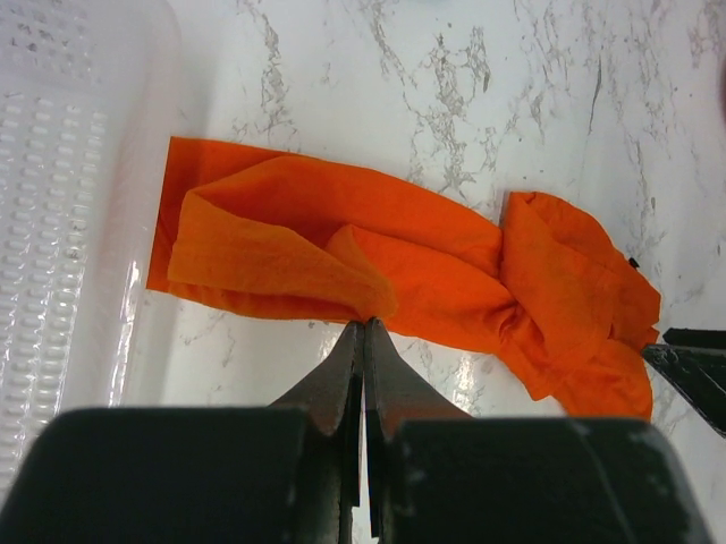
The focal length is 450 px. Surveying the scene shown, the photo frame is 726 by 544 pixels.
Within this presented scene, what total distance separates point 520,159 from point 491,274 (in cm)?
12.3

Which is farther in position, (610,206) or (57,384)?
(610,206)

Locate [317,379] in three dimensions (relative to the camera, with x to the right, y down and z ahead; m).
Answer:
(-0.011, 0.022, 0.094)

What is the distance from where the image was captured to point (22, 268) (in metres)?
0.284

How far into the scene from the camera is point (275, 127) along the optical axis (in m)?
0.347

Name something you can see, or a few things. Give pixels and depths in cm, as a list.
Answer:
- orange cloth (431, 251): 37.4 cm

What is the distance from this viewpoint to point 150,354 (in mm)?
313

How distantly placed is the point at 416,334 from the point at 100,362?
236 mm

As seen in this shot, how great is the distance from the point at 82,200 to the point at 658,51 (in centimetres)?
60.8

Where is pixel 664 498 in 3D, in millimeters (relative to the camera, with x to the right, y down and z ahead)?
(20, 15, 30)

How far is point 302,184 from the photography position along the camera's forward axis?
0.322 metres

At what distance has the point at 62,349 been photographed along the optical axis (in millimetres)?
292

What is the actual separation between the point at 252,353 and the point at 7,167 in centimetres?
20.1

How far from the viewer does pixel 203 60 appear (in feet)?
1.074

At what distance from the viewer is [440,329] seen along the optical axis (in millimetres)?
381

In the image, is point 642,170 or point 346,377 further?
point 642,170

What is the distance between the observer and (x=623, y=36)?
19.25 inches

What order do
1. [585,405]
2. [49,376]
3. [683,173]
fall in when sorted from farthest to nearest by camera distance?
[683,173], [585,405], [49,376]
